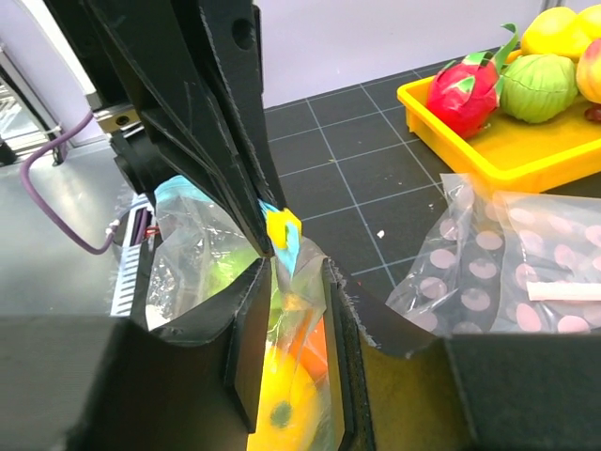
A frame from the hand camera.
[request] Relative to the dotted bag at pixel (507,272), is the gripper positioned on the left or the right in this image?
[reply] Left
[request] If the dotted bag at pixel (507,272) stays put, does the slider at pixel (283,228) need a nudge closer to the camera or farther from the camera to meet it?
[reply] Farther
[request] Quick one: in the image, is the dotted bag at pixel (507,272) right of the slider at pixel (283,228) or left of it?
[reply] Right
